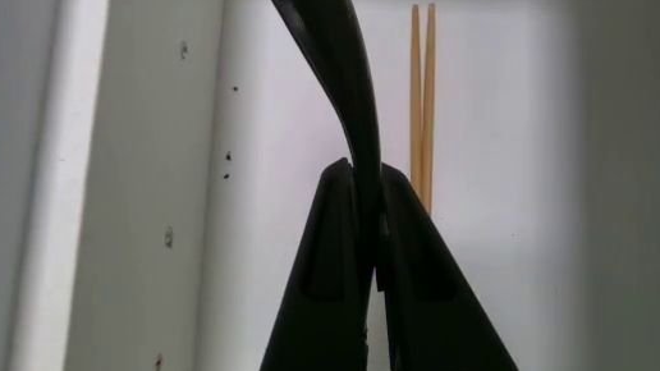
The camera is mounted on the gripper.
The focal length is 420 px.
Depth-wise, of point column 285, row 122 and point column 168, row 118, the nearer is point column 168, row 118.
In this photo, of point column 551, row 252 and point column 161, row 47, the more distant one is point column 551, row 252.
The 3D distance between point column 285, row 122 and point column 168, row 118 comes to 9 centimetres.
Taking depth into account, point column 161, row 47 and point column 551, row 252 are 25 centimetres apart.
